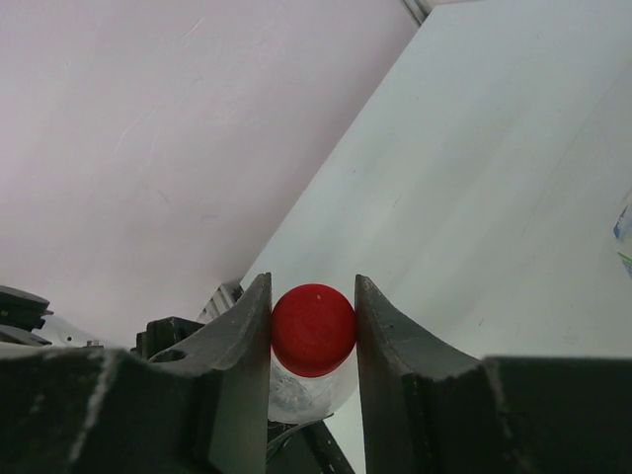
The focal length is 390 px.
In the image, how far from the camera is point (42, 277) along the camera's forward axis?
27.40 inches

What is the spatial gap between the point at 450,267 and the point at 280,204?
46.5 centimetres

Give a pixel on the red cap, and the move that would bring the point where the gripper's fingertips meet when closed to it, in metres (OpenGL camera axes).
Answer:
[313,329], offset (-0.001, -0.013, 0.019)

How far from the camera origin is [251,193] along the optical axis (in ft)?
2.700

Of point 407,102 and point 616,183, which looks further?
point 407,102

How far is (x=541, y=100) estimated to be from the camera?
50.9cm

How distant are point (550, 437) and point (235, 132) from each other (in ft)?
2.566

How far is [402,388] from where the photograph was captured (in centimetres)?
6.7

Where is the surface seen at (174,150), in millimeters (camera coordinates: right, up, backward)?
(-272, 166, -717)

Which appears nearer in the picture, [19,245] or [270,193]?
[19,245]

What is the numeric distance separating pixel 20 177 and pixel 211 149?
0.314 meters

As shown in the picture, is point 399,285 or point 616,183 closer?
point 616,183

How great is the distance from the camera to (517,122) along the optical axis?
1.706ft

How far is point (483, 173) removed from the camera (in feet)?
1.720

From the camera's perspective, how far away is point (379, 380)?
0.093 metres

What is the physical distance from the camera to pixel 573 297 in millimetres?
384

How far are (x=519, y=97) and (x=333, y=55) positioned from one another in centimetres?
39.8

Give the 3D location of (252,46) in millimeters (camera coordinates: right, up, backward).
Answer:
(-126, 355, -707)

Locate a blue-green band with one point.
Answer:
[624, 232]
